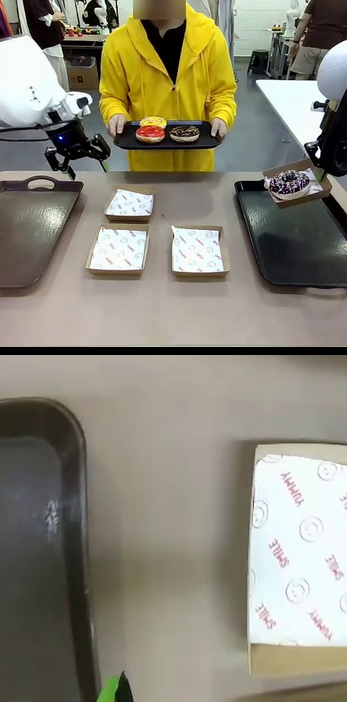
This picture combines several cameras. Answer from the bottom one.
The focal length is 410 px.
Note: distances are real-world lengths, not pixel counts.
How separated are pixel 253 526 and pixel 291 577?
0.155 ft

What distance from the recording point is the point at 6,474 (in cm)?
24.3

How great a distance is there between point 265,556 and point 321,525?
0.045 meters

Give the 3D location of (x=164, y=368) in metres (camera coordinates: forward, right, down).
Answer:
(0.246, -0.009, -0.099)

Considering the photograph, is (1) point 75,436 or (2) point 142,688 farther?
(2) point 142,688

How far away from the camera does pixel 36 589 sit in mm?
253

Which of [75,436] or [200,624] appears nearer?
[75,436]

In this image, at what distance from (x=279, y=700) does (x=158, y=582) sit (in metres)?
0.131

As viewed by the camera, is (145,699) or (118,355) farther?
(145,699)

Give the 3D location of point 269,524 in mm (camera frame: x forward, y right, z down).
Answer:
(262, 62, -3)

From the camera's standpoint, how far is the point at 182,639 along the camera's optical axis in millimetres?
270

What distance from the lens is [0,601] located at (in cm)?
25.2

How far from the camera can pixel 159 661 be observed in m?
0.270

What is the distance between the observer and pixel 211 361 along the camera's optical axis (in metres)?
0.247

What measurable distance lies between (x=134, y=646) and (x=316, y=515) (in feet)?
0.498

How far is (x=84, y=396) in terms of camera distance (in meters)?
0.243

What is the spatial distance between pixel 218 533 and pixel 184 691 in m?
0.114

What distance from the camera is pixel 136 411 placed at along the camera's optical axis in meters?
0.248

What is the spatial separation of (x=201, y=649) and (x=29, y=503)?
148mm

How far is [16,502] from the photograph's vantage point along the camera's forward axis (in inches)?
9.66

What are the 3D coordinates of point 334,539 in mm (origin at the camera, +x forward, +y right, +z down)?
(270, 111, 7)
